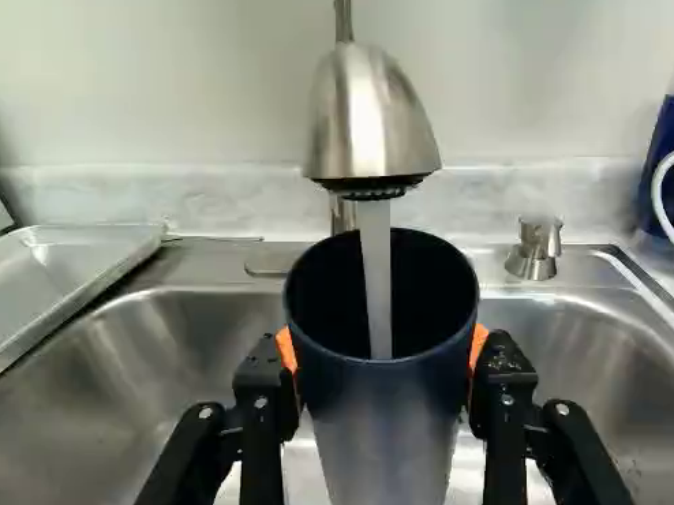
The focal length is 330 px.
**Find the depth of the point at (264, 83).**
Its depth is about 40.6 centimetres.

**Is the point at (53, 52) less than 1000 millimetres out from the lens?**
yes

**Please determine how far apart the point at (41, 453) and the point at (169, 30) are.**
The distance is about 43.9 centimetres.

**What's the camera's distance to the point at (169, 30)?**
Looks like 39.8 centimetres.

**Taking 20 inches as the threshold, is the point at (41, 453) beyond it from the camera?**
no

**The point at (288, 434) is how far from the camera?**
13.7 centimetres.

